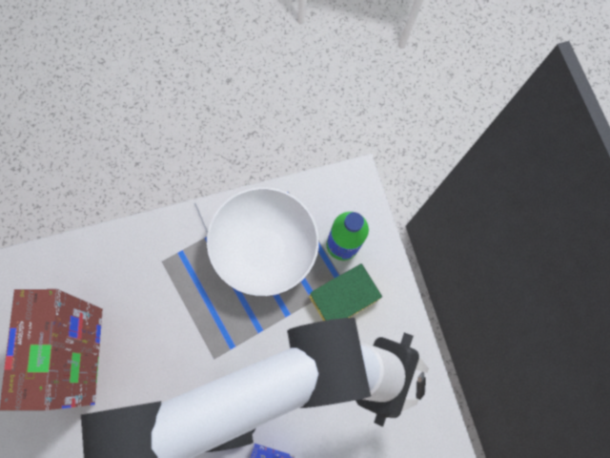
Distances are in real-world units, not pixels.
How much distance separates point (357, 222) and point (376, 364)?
316mm

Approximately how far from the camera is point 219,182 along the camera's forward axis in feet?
6.173

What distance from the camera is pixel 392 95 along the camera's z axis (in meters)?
2.003

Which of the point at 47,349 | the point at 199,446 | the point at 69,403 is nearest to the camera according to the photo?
the point at 199,446

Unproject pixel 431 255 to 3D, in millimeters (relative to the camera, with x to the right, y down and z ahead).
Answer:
(378, 79, 1699)

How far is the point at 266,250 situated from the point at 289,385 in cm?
50.4

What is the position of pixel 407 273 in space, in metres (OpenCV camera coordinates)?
(0.185, 0.080, 1.023)

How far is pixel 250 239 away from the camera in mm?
1019

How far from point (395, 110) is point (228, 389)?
64.07 inches

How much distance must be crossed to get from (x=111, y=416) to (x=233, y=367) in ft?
1.647

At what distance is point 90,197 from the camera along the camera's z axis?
6.047ft

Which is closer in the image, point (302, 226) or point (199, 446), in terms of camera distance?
point (199, 446)

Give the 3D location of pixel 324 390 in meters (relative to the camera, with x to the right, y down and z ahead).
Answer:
(0.018, 0.154, 0.532)

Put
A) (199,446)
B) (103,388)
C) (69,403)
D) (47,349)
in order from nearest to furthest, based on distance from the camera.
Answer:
(199,446) → (47,349) → (69,403) → (103,388)

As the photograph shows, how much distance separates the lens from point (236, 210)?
1.000 meters

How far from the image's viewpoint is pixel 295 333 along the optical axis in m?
0.557

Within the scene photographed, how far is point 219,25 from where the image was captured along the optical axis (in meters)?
2.045

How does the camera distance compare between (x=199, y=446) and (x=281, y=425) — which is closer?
(x=199, y=446)

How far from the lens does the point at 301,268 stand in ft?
3.210

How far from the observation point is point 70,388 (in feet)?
2.668

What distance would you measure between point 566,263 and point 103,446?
0.850 metres

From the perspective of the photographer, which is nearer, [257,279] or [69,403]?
[69,403]

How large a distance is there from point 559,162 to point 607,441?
51.3cm
